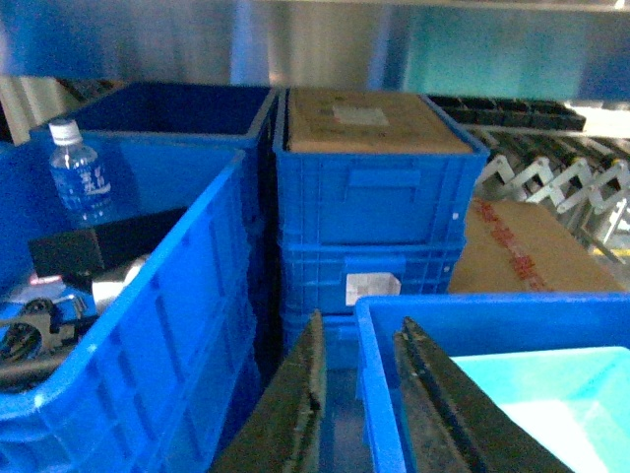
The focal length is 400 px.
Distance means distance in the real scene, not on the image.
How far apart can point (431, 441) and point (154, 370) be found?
0.33 metres

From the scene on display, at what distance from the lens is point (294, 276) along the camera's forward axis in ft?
2.20

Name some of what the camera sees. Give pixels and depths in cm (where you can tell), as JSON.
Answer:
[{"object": "water bottle", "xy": [80, 181]}, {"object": "blue box", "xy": [551, 385], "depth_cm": 55.6}]

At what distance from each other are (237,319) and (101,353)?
34.7cm

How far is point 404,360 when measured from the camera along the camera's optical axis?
0.09 m

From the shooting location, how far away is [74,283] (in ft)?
1.71

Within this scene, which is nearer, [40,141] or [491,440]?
[491,440]

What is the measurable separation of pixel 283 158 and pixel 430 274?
1.066 feet

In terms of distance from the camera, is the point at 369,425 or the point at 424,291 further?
the point at 424,291

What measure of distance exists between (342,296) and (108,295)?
37.9 centimetres

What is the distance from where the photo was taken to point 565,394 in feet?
1.87

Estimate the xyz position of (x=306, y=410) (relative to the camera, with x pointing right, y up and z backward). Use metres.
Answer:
(-0.003, -0.031, -0.074)

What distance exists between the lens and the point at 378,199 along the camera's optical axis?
2.002ft

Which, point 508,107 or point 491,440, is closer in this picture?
point 491,440

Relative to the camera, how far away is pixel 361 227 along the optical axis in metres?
0.64

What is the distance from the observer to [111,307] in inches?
11.32

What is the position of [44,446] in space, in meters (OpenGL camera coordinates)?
(-0.173, -0.126, -0.247)

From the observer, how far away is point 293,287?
686 millimetres
